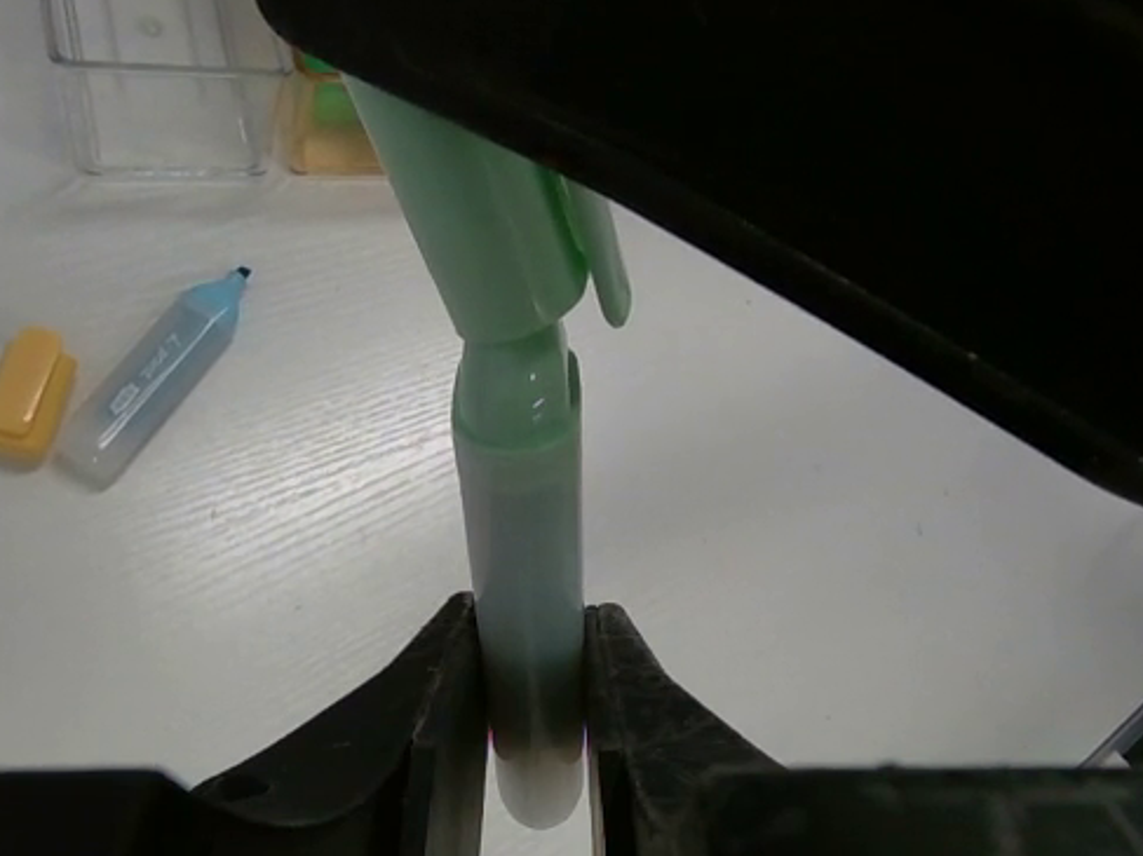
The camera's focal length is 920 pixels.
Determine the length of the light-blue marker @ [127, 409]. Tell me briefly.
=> I'd guess 105 millimeters.
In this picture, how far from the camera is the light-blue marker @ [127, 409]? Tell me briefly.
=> Roughly 327 millimeters from the viewpoint.
